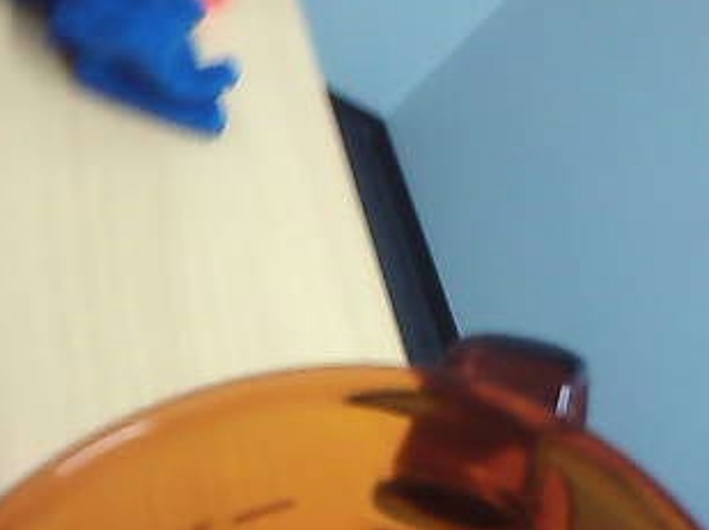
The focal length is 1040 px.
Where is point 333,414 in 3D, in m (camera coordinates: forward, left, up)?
(0.080, 0.002, -0.011)

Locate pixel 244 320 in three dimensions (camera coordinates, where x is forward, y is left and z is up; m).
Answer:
(0.610, 0.062, -0.031)

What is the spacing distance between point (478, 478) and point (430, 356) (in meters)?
2.157

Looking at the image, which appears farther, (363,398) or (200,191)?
(200,191)

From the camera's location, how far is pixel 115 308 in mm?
546

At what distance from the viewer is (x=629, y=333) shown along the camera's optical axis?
6.206 feet

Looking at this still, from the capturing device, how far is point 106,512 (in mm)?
80

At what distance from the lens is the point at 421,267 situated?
7.847 ft

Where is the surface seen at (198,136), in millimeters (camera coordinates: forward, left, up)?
(691, 100, 83)

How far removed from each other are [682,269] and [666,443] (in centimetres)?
32.0

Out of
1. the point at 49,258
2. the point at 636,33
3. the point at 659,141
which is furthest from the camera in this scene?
the point at 636,33

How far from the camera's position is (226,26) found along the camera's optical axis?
31.75 inches

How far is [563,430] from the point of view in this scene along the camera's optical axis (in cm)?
8.0

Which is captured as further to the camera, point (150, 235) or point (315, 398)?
point (150, 235)

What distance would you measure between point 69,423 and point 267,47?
42.8cm

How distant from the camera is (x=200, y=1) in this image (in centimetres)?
71.8

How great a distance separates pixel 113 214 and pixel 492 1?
2011 mm

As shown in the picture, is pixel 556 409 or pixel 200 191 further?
pixel 200 191

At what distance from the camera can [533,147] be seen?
223.7 centimetres

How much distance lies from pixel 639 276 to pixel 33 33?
147.8cm

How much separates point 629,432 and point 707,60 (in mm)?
736

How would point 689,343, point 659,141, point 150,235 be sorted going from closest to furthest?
1. point 150,235
2. point 689,343
3. point 659,141

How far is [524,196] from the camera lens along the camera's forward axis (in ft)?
7.247
